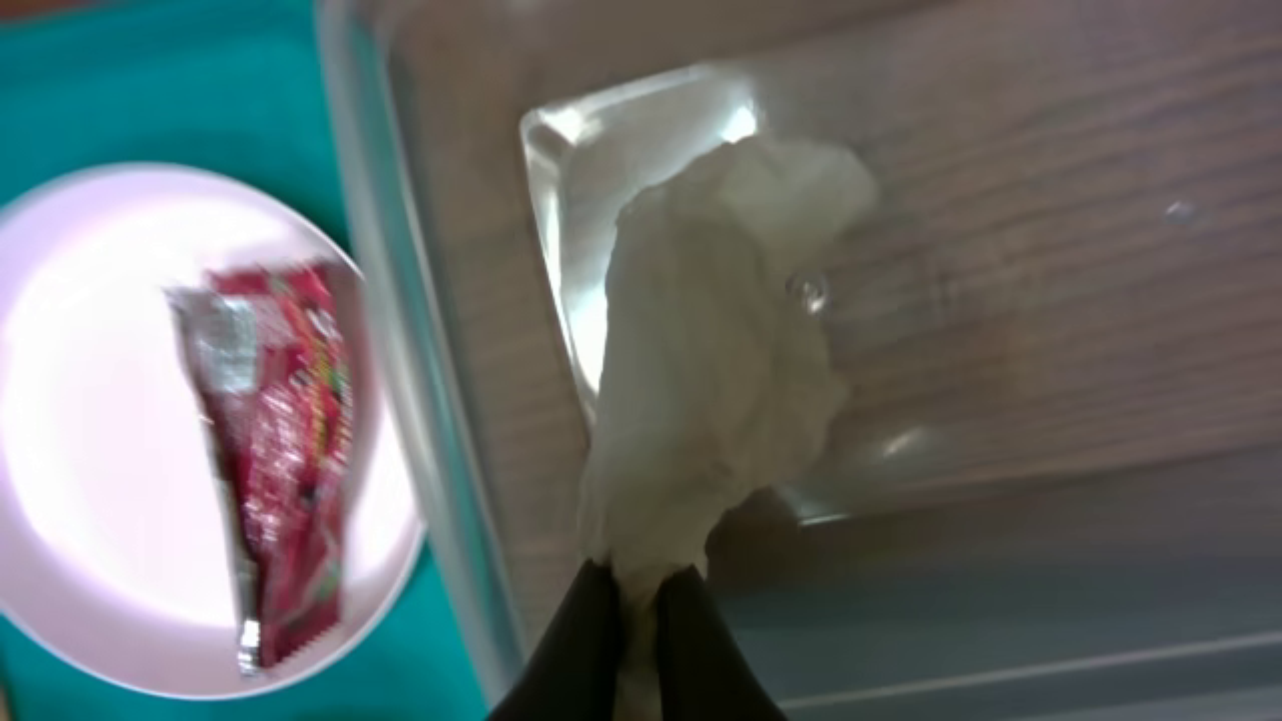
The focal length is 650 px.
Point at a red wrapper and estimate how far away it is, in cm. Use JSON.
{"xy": [265, 349], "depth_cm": 21.9}
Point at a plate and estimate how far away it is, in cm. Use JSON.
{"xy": [117, 591], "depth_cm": 24.6}
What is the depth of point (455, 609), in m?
0.243
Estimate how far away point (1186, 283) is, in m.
0.209
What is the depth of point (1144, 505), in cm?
21.6
